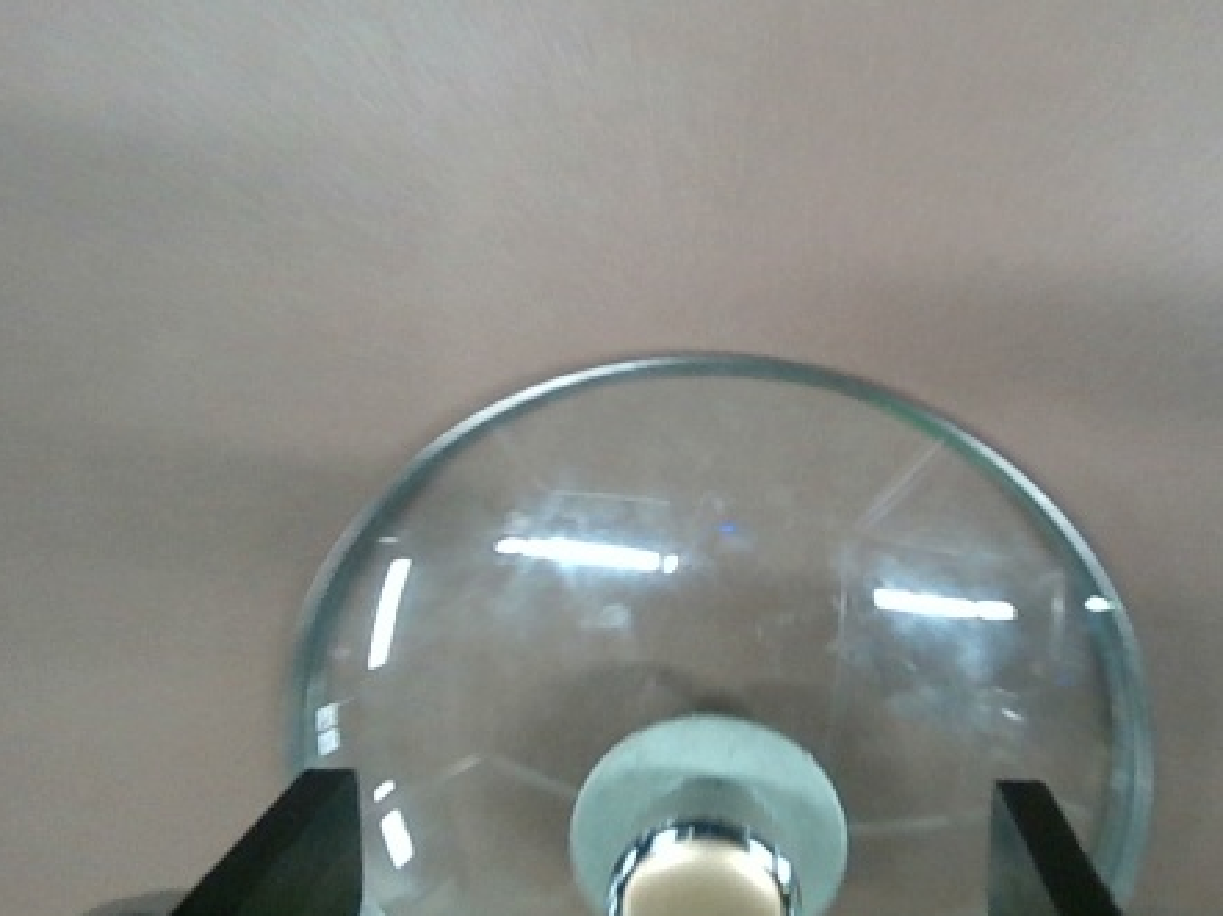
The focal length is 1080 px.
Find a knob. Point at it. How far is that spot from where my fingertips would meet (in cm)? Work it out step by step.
Where the fingertips would meet: at (677, 838), depth: about 16.4 cm
Knob: at (701, 898), depth: about 24.7 cm
Ahead = object depth - fingertip depth = 24.7 - 16.4 = 8.3 cm
Right of the fingertips: about 0.0 cm
Down from the fingertips: about 4.5 cm
Total distance = sqrt(ahead^2 + right^2 + down^2) = sqrt(8.3^2 + 0.0^2 + 4.5^2) = 9.4 cm
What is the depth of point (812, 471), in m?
0.285
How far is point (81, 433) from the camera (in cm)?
29.2
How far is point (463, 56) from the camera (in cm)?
26.7
